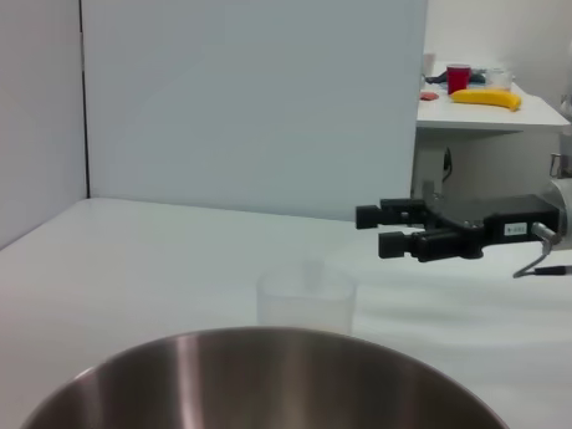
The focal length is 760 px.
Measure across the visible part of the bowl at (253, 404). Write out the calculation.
Physical size: about 19.6 cm
Edges: (42, 404), (484, 404)
Size in the image = 484 - 42 = 442 px
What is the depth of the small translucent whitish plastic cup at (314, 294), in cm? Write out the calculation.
Physical size: about 6.7 cm
Edges: (258, 289), (355, 299)
Size in the image = sqrt((355 - 258)^2 + (299 - 289)^2) = 98 px
Distance from the camera = focal length * physical size / size in the image = 760 * 6.7 / 98 = 52.0 cm
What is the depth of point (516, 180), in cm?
230.9
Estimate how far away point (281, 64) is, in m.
0.850
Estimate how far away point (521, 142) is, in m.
2.291
